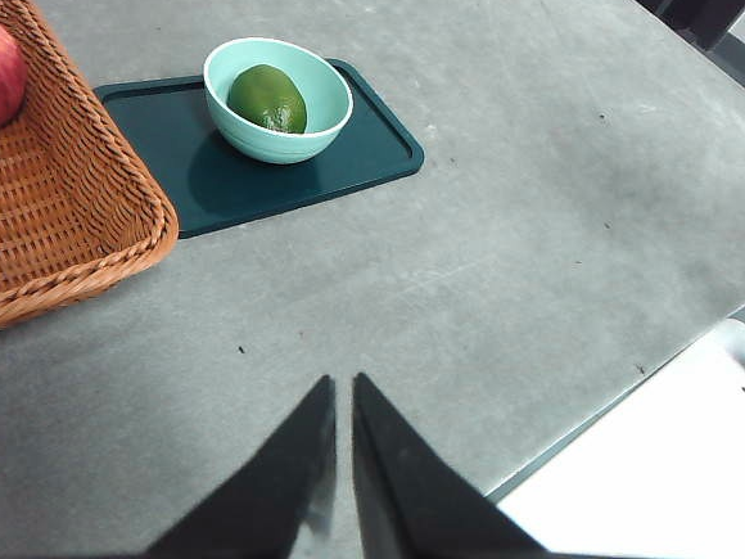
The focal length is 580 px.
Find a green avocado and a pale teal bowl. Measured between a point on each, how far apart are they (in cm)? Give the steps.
Green avocado: at (265, 97), depth: about 45.9 cm
Pale teal bowl: at (325, 90), depth: about 50.1 cm
Difference across the image: about 4.9 cm
Depth difference = 50.1 - 45.9 = 4.2 cm
Distance = sqrt(difference across the image^2 + depth difference^2) = sqrt(4.9^2 + 4.2^2) = 6.5 cm
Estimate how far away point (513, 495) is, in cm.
37.3
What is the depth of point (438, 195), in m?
0.531
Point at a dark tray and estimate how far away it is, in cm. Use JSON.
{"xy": [220, 189], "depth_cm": 45.5}
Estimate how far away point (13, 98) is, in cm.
39.9
